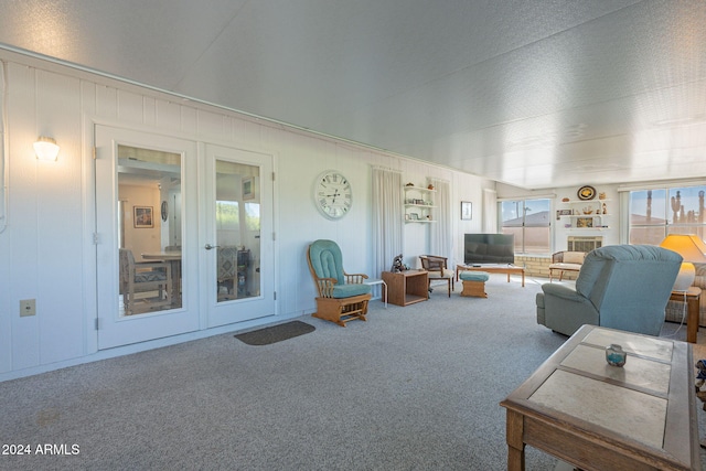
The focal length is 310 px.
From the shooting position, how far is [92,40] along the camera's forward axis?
187 cm

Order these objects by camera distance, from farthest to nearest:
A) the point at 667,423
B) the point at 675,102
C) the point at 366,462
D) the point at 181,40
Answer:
the point at 675,102 → the point at 181,40 → the point at 366,462 → the point at 667,423

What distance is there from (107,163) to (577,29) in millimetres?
3760

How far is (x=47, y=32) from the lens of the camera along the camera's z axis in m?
1.78

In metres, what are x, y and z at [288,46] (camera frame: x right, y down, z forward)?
(-0.40, -1.18, 1.94)

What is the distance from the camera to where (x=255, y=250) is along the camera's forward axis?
394 centimetres

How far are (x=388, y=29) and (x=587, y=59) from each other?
1333 millimetres

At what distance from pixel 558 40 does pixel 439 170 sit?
5.19 meters

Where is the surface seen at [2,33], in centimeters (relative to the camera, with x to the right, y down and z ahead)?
(-200, -116, 177)

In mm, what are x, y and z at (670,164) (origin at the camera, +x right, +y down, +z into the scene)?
(5183, -1154, 5051)

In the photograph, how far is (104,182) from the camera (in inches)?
113

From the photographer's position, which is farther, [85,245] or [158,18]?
[85,245]

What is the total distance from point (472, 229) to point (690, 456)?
24.8ft

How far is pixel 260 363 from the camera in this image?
2.77 metres

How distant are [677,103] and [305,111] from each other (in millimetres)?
3259

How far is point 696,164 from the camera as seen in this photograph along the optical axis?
504 centimetres

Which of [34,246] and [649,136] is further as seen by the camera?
[649,136]

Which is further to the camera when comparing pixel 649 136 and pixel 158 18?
pixel 649 136

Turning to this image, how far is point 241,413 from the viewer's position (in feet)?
6.61

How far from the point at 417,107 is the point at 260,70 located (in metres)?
1.45

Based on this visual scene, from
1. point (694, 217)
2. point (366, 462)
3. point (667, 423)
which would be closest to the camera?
point (667, 423)

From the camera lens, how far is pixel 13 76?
98.3 inches

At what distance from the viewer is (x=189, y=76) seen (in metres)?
2.36
